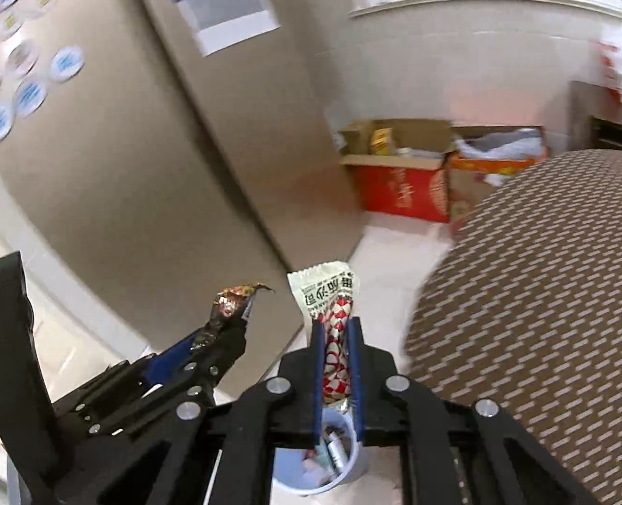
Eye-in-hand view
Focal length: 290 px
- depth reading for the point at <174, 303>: 26 inches
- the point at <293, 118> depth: 33 inches
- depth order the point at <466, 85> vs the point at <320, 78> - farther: The point at <320, 78>
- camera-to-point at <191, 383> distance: 5 inches
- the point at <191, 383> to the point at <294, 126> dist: 34 inches
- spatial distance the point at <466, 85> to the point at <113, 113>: 45 inches
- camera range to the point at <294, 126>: 33 inches
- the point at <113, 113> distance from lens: 17 inches
